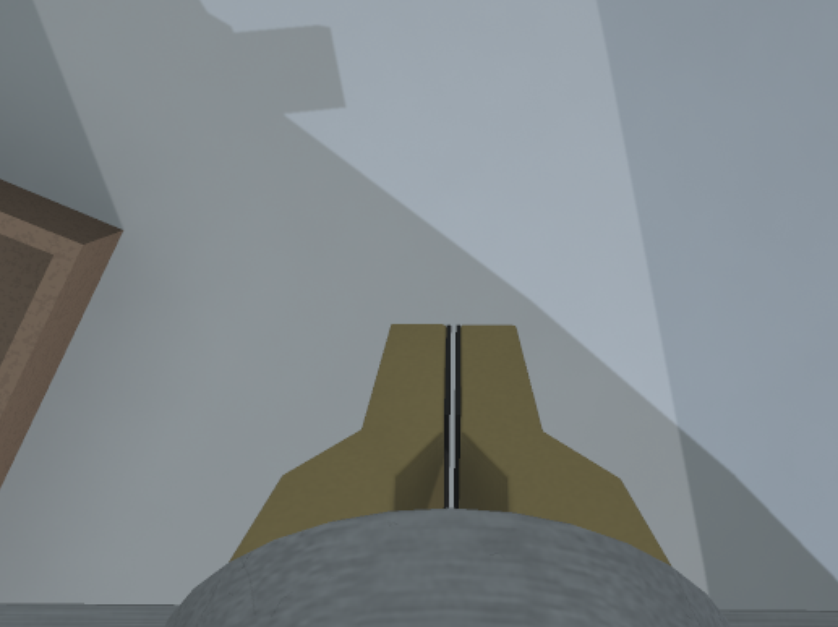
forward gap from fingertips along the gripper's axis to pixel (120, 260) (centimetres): 8.3
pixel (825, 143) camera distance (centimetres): 26.7
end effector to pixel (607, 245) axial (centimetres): 12.0
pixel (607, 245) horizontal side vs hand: right
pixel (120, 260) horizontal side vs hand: left
